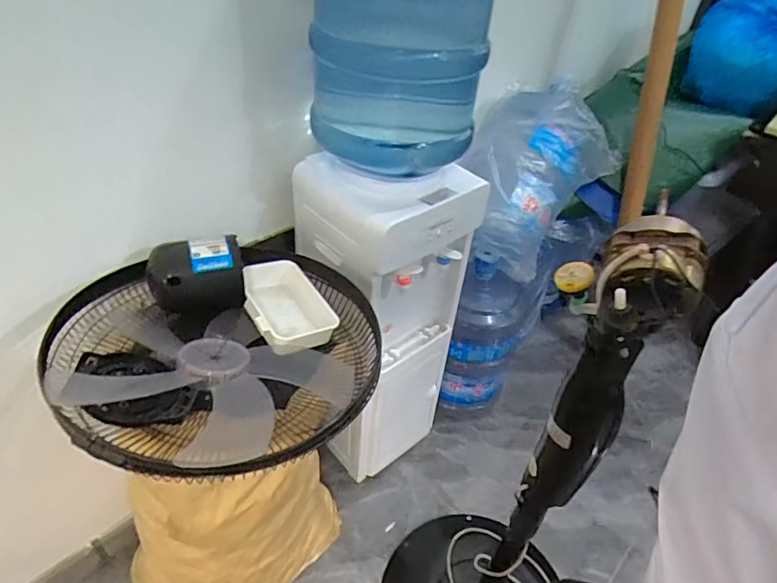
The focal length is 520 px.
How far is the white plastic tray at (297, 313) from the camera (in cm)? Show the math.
Endpoints: (252, 265), (316, 347)
True size: about 16.4 cm
Size in pixels = sqrt((316 - 252)^2 + (347 - 265)^2) = 104 px
Depth = focal length * true size / size in pixels = 520 * 16.4 / 104 = 82.0 cm
